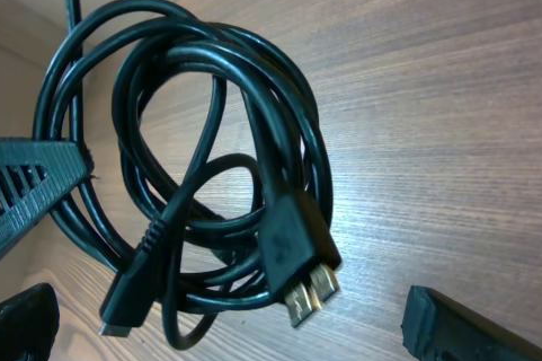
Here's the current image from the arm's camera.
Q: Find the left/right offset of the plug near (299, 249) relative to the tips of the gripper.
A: Estimate: 0.6 inches right.
